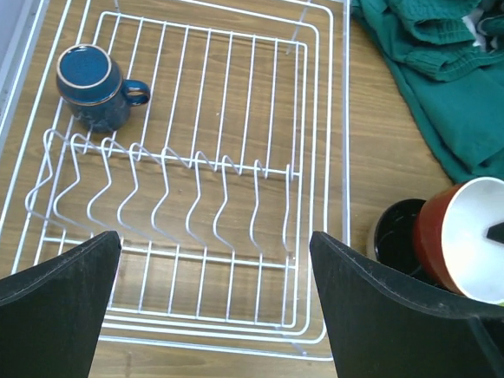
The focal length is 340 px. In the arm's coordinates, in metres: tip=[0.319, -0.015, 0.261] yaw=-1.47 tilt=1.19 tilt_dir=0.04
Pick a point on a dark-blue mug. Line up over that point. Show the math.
Dark-blue mug: pixel (100, 97)
Spot straight below the gripper: (191, 281)
Offset right in the image ≈ -0.098 m
Offset up in the image ≈ 0.168 m
Image right, in the arm's axes = (cos(yaw), sin(yaw)) = (cos(-1.47), sin(-1.47)) = (0.101, -0.995)
Image up, in the arm's axes = (-sin(yaw), cos(yaw)) = (0.995, 0.101)
Move = offset right * image right + offset up * image up = -0.098 * (0.101, -0.995) + 0.168 * (0.995, 0.101) = (0.157, 0.114) m
Goal = tip + move = (0.319, -0.015) + (0.157, 0.114) = (0.476, 0.099) m
Distance to move = sqrt(0.157^2 + 0.114^2) = 0.194 m
Lined up to begin with (within 0.02 m)? 0.194 >= 0.02, so no
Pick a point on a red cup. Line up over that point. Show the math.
Red cup: pixel (462, 230)
Spot straight below the gripper: (191, 281)
Offset right in the image ≈ 0.279 m
Offset up in the image ≈ 0.048 m
Image right, in the arm's axes = (cos(yaw), sin(yaw)) = (cos(-1.47), sin(-1.47)) = (0.101, -0.995)
Image up, in the arm's axes = (-sin(yaw), cos(yaw)) = (0.995, 0.101)
Move = offset right * image right + offset up * image up = 0.279 * (0.101, -0.995) + 0.048 * (0.995, 0.101) = (0.076, -0.273) m
Goal = tip + move = (0.319, -0.015) + (0.076, -0.273) = (0.395, -0.288) m
Distance to move = sqrt(0.076^2 + (-0.273)^2) = 0.283 m
Lined up to begin with (within 0.02 m)? 0.283 >= 0.02, so no
